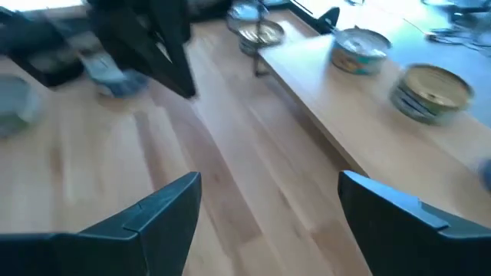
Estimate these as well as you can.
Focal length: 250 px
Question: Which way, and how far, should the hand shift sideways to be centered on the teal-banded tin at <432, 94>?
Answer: Right 21.1 centimeters.

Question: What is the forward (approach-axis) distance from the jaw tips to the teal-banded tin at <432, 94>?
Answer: 20.5 centimeters.

